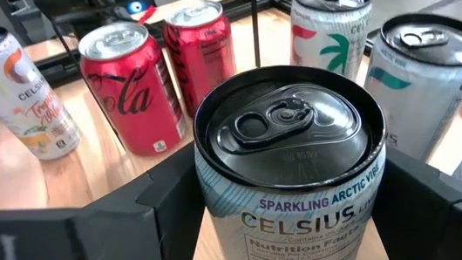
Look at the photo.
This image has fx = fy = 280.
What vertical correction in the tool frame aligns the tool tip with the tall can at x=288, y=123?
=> 2.2 centimeters up
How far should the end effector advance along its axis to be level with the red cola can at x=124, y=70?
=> Around 11.6 centimeters
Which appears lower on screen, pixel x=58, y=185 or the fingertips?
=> Pixel x=58, y=185
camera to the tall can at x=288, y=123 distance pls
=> Around 8.1 centimeters
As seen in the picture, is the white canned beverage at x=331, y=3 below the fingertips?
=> No
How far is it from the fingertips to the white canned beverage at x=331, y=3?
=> Around 12.3 centimeters
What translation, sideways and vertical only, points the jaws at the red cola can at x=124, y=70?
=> 11.8 centimeters left and 0.3 centimeters up
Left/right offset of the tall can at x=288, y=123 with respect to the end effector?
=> 0.3 centimeters left
